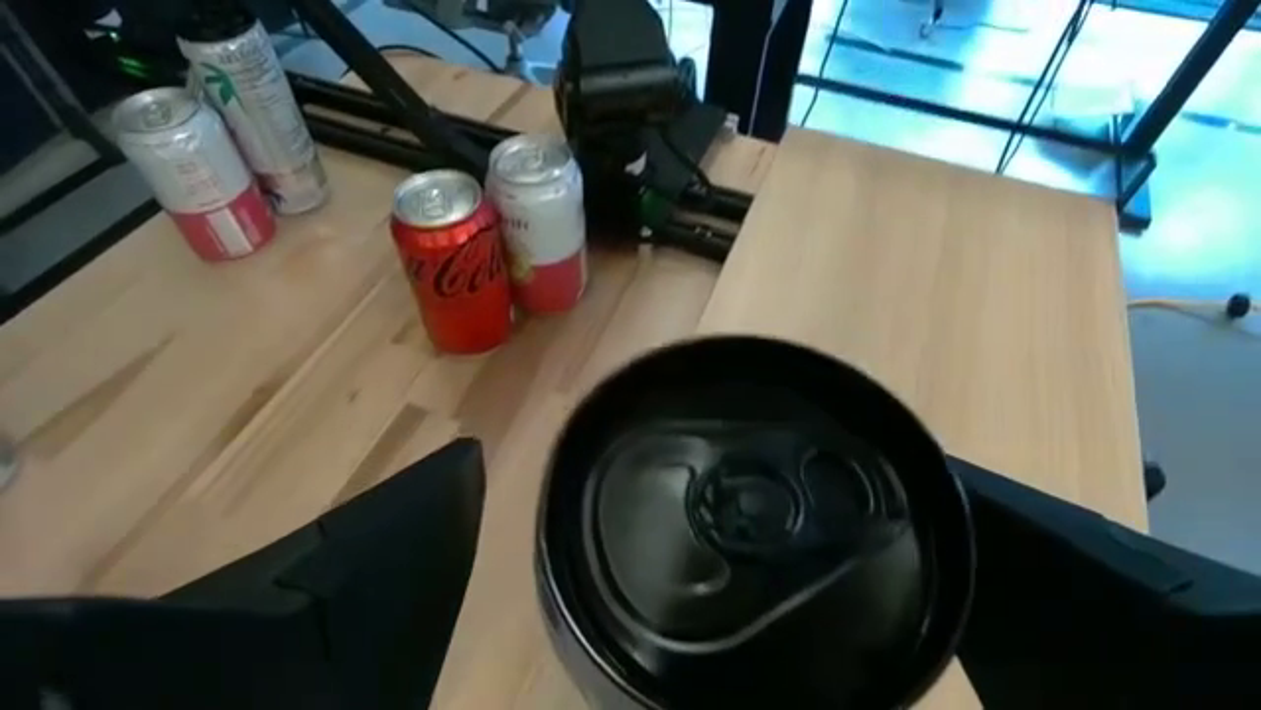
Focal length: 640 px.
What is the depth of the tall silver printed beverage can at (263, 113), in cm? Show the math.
Real size: about 14.4 cm
Endpoints: (223, 39), (314, 208)
Size in pixels = sqrt((314 - 223)^2 + (208 - 39)^2) = 192 px
Distance from the camera = focal length * real size / size in pixels = 640 * 14.4 / 192 = 48.0 cm
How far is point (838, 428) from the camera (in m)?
0.10
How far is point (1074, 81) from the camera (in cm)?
237.7
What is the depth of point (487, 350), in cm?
46.9
